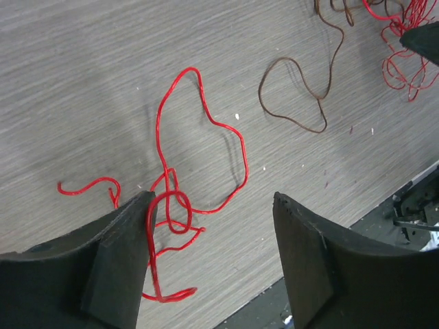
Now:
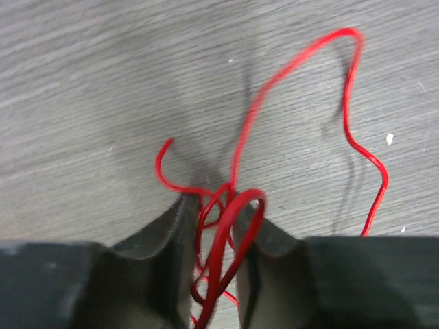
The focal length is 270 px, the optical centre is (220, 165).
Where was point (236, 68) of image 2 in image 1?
[141, 92]
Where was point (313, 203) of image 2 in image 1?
[208, 163]
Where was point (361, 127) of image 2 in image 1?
[220, 112]
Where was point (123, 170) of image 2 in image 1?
[83, 166]
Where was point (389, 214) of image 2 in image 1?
[253, 160]
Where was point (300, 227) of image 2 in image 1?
[205, 180]
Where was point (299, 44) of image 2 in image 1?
[173, 74]
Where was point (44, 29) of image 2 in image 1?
[16, 86]
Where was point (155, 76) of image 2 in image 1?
[94, 103]
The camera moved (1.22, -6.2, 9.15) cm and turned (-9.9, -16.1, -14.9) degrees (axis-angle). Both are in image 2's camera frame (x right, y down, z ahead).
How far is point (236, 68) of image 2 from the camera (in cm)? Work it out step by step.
Same point in image 1: (141, 92)
Lens distortion: small
With the camera's turn undone = (141, 92) rotated by (9.9, 16.1, 14.9) degrees = (244, 33)
Shift in y = 33 - 68 = -35 px
Pixels from centre = 33 - 165 = -132 px
Depth = (focal length × move down - pixels from centre × move ahead) / shift = (270 × (-6.2) - (-132) × 9.15) / (-35) = (-1674 - (-1207.8)) / (-35) = -466.2 / (-35) = 13.3 cm
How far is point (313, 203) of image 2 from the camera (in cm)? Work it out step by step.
Same point in image 1: (208, 163)
Lens distortion: small
With the camera's turn undone = (208, 163) rotated by (9.9, 16.1, 14.9) degrees = (292, 122)
Shift in y = 122 - 203 = -81 px
Pixels from centre = 122 - 165 = -43 px
Depth = (focal length × move down - pixels from centre × move ahead) / shift = (270 × (-6.2) - (-43) × 9.15) / (-81) = (-1674 - (-393.45)) / (-81) = -1280.55 / (-81) = 15.8 cm
